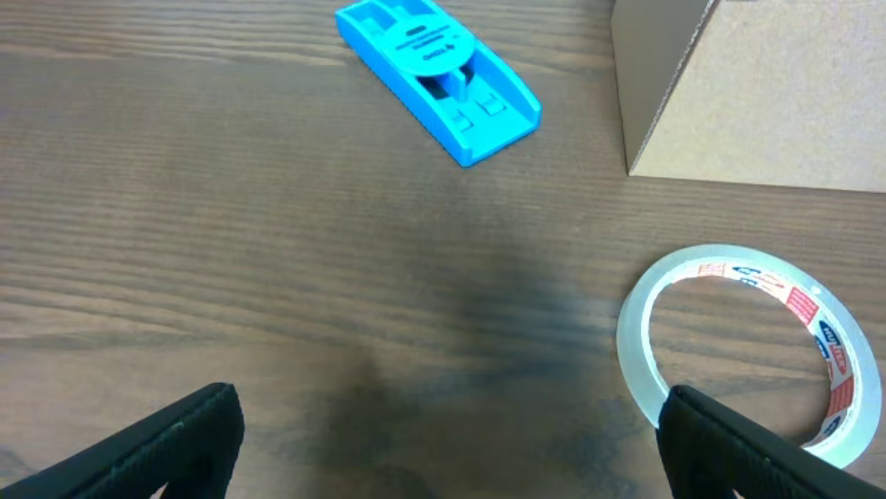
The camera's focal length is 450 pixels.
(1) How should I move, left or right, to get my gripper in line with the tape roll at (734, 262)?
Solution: right
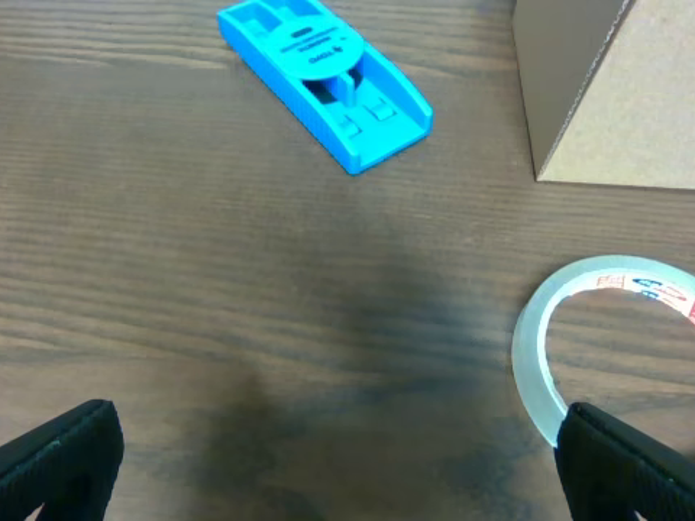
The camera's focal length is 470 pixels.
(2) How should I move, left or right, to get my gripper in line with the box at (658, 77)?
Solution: right
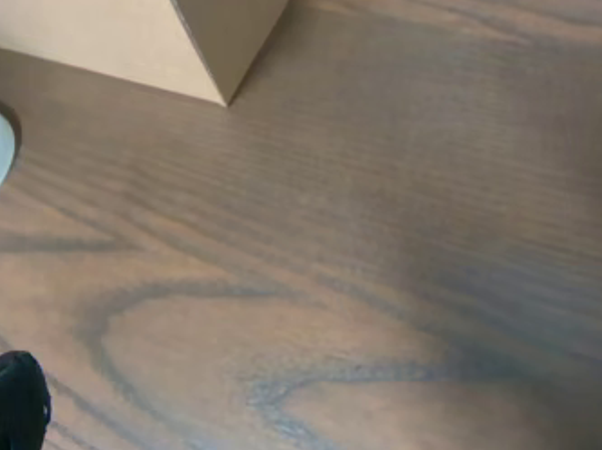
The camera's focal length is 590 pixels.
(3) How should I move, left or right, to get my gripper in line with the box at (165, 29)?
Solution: left
